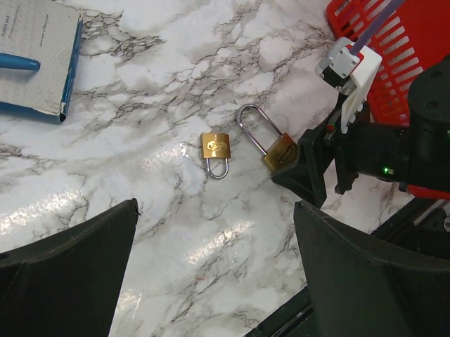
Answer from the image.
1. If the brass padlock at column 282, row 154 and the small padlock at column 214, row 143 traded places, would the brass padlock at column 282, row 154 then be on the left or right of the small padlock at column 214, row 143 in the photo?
left
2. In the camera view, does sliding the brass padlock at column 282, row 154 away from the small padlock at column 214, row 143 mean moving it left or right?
right
